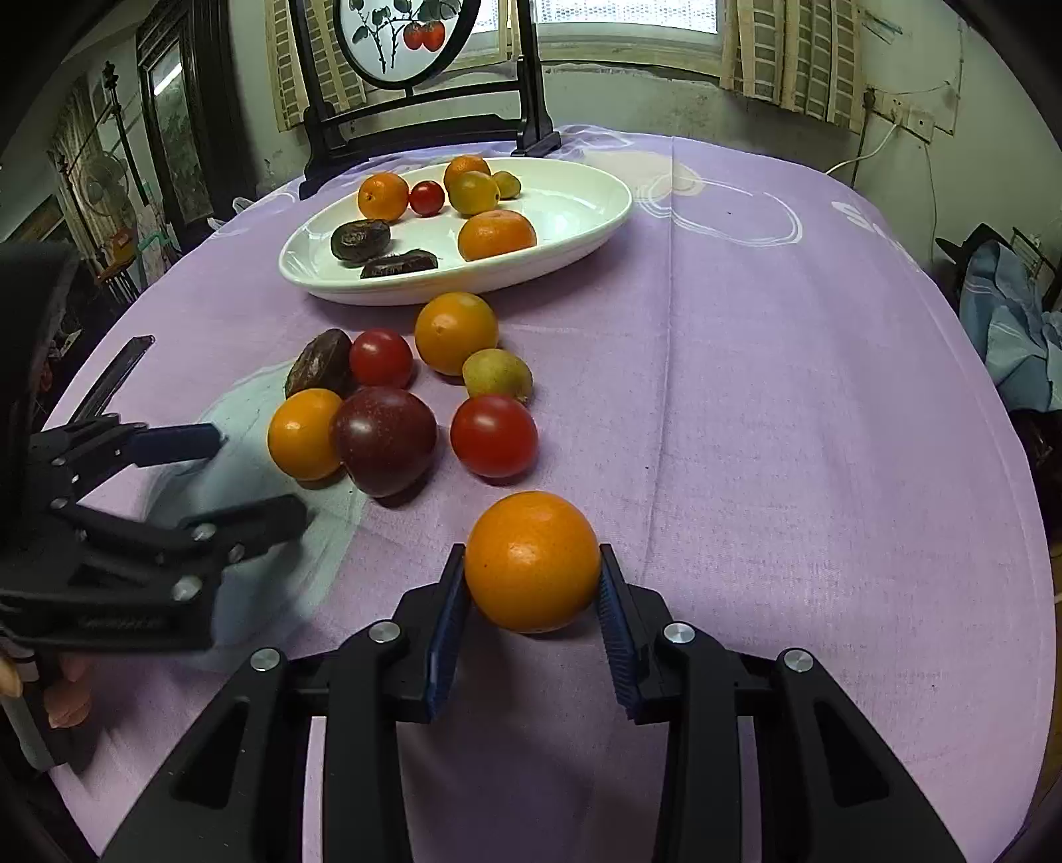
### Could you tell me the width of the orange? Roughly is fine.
0.04 metres

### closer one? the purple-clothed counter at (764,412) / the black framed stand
the purple-clothed counter

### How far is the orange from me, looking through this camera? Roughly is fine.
0.09 metres

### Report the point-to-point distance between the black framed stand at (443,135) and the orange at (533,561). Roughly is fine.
0.56 metres

